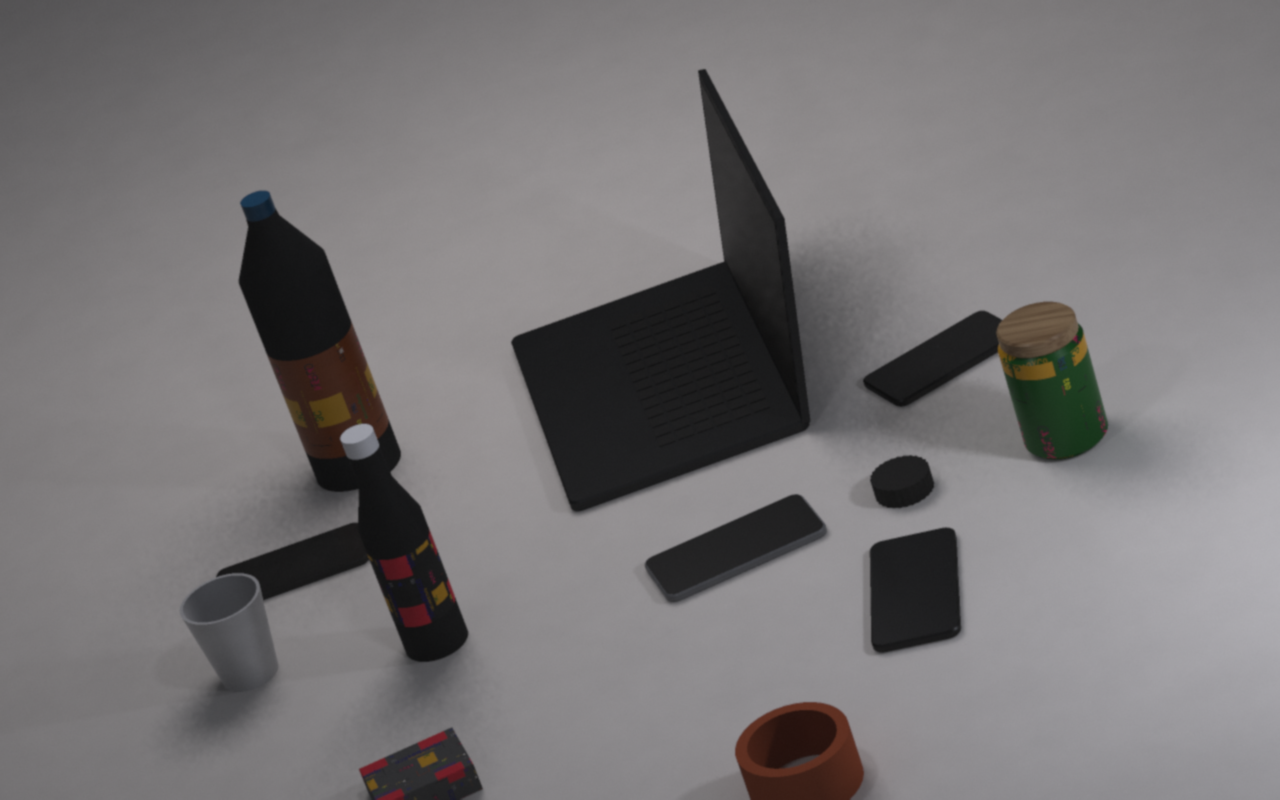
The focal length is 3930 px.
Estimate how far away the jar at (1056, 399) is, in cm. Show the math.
True size ~ 14.1 cm
Opposite edges: (1030, 304), (1073, 456)
Apparent size = sqrt((1073 - 1030)**2 + (456 - 304)**2) = 158 px
Depth = focal length * true size / apparent size = 3930 * 14.1 / 158 = 350.7 cm
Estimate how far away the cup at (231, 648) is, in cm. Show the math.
True size ~ 10.7 cm
Opposite edges: (214, 578), (242, 691)
Apparent size = sqrt((242 - 214)**2 + (691 - 578)**2) = 116 px
Depth = focal length * true size / apparent size = 3930 * 10.7 / 116 = 362.5 cm
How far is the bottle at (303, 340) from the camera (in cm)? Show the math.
True size ~ 8.7 cm
Opposite edges: (267, 355), (351, 322)
Apparent size = sqrt((351 - 267)**2 + (355 - 322)**2) = 90 px
Depth = focal length * true size / apparent size = 3930 * 8.7 / 90 = 379.9 cm
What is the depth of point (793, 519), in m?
3.553
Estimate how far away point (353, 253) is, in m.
4.261
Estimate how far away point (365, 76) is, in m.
4.635
